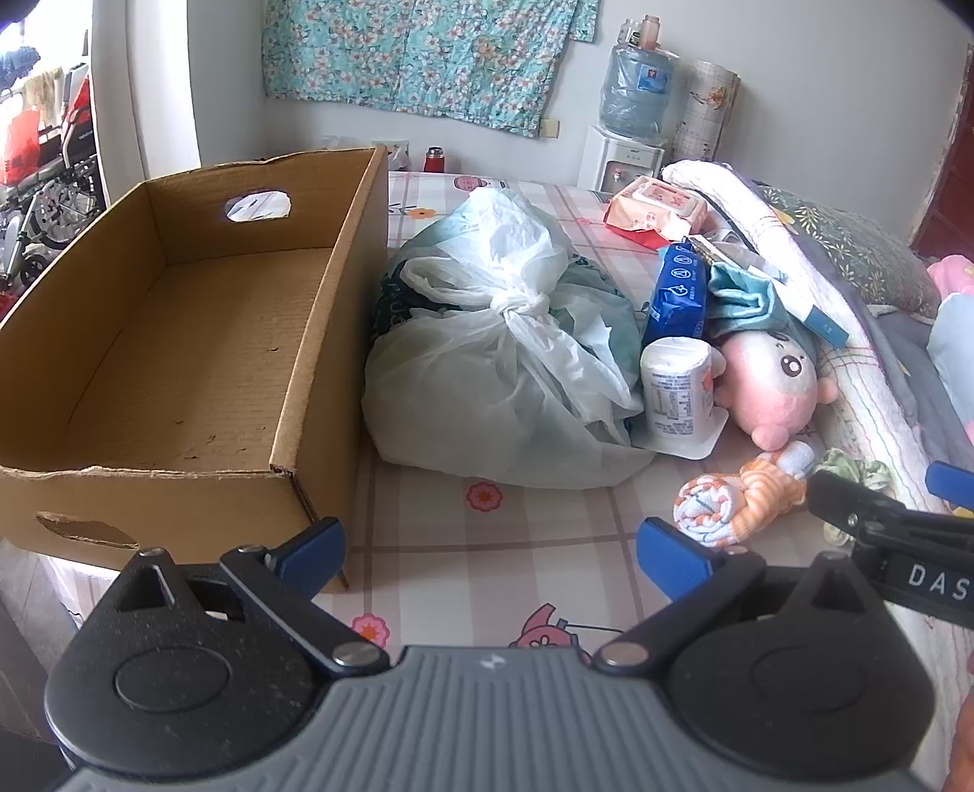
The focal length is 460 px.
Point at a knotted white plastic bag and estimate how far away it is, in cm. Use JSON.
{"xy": [506, 360], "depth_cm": 25.2}
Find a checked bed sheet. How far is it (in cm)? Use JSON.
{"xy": [487, 549], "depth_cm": 24.7}
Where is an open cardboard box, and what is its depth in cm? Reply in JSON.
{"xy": [183, 342], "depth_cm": 33.0}
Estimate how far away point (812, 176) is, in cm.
166.7
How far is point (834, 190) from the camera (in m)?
1.70
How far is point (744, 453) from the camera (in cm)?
30.7
